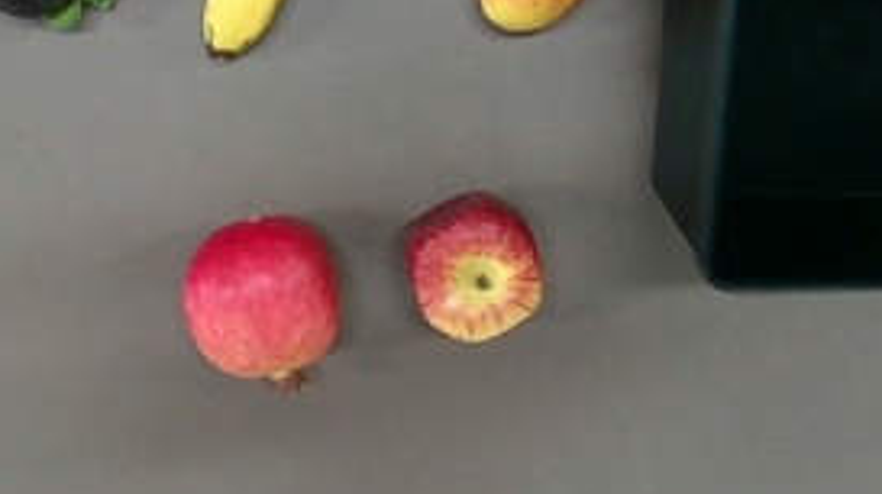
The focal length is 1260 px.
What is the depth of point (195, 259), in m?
0.60
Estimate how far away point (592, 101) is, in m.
0.63
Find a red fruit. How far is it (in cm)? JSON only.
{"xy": [256, 285], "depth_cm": 58.2}
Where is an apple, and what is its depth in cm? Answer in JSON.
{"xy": [473, 259], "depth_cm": 58.5}
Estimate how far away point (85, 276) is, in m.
0.65
